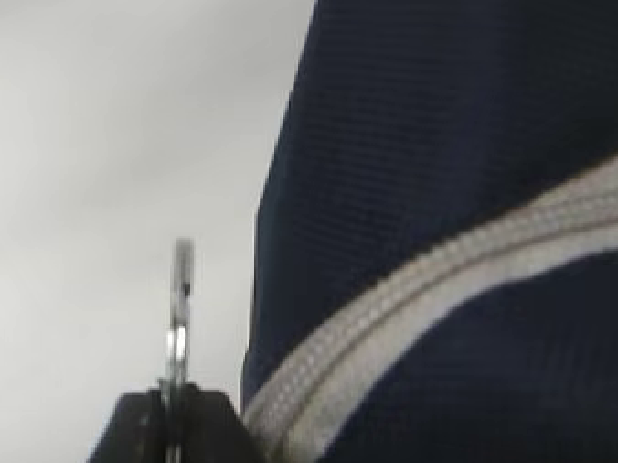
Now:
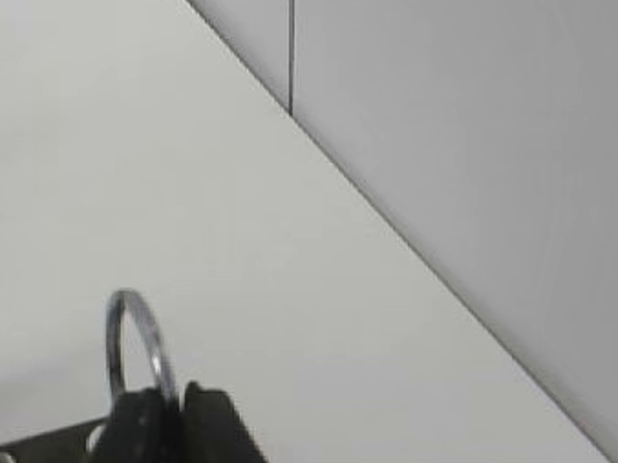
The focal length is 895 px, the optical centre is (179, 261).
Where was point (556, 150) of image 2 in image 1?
out of view
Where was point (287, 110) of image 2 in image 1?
out of view
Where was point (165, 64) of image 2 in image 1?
out of view
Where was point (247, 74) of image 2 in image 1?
out of view
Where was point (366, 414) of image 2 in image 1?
out of view
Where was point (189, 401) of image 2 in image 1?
on the gripper
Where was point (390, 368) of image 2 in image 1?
out of view
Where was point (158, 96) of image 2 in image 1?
out of view
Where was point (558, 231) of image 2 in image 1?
out of view
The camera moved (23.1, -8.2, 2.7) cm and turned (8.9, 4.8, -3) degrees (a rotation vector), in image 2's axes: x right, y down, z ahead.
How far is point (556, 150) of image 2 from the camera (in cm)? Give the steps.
Match in image 1: out of view, so can't triangulate
Estimated depth ≈ 31.0 cm
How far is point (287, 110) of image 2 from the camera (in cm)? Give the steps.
Match in image 1: out of view, so can't triangulate
Estimated depth ≈ 51.0 cm
